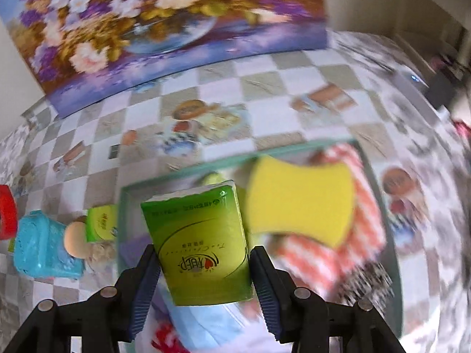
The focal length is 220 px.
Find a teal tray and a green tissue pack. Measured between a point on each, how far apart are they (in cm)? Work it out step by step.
Teal tray: at (131, 221), depth ≈ 27.0 cm
Green tissue pack: at (195, 226), depth ≈ 10.2 cm
Difference across the image ≈ 9.0 cm
Depth difference = 27.0 − 10.2 = 16.8 cm
Distance = √(difference across the image² + depth difference²) = √(9.0² + 16.8²) = 19.1 cm
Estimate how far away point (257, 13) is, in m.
0.269
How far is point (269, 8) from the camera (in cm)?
26.0
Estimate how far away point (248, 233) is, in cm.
21.8
